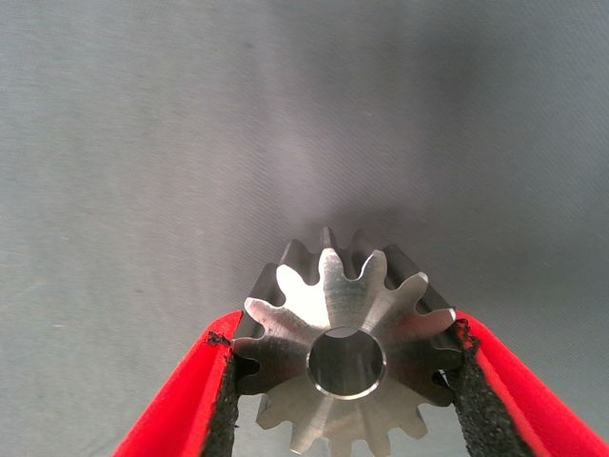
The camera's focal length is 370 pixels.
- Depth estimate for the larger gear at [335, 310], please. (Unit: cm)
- It's 7 cm away.
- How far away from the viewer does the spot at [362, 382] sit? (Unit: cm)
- Around 8 cm.
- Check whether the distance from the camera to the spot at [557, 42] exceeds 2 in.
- Yes.
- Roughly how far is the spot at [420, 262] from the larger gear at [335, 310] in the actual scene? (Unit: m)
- About 0.07 m apart.
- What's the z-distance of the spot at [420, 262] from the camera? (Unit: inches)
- Around 5 in.
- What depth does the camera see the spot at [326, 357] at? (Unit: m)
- It's about 0.08 m away.
